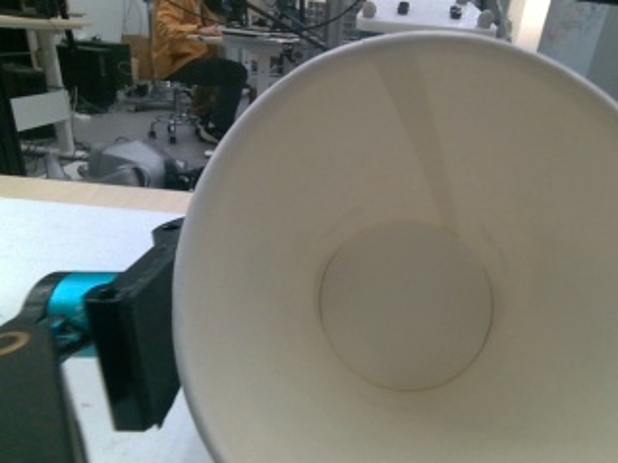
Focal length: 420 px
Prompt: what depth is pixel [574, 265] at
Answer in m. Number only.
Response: 0.078

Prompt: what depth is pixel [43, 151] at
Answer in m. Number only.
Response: 2.223

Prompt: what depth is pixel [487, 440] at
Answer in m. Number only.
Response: 0.084

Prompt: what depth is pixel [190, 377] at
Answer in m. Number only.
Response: 0.070

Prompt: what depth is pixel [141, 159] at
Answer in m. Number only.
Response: 1.899

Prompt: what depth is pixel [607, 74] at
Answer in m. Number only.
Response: 3.149

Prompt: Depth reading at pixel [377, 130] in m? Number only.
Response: 0.083

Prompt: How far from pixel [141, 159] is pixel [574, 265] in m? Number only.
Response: 2.005

